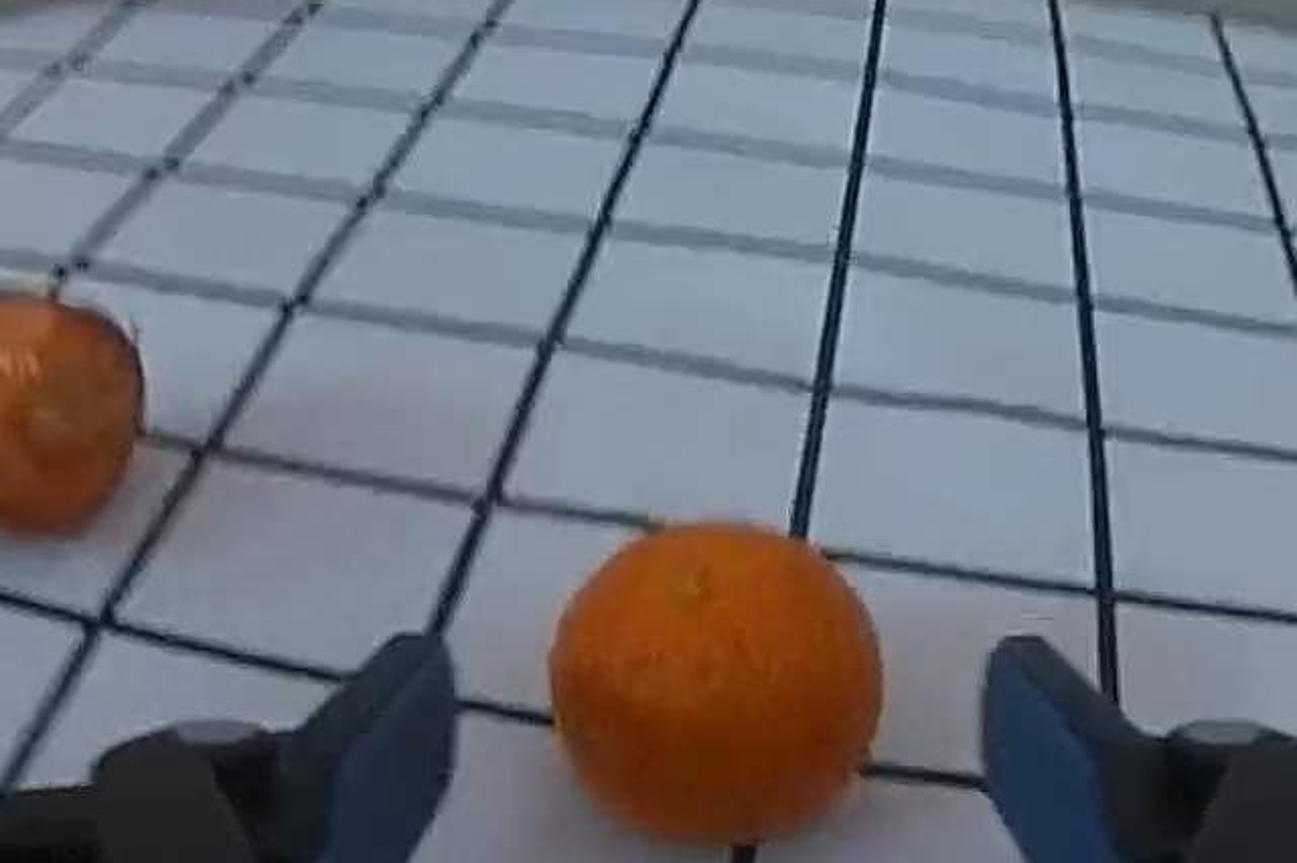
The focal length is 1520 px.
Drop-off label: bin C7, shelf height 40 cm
[request] So how far away from us is the mandarin @ (718, 681) in this picture? Tell me briefly.
[reply] The depth at the mandarin @ (718, 681) is 16.4 centimeters.
[request] How wide is the mandarin @ (718, 681) where the fingers would close on it? Tell me briefly.
[reply] The mandarin @ (718, 681) is approximately 3.9 centimeters in width.
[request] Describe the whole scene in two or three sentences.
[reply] Two orange citrus fruits sit on a white surface marked with a grid of dark lines. One is near the bottom centre, between the two fingers of a gripper, and the other is partly cut off at the left edge.
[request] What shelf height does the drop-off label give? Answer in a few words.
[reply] 40 cm
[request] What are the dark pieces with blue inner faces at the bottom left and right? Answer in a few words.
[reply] The gripper's two fingers
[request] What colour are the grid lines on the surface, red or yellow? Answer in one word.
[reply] Black
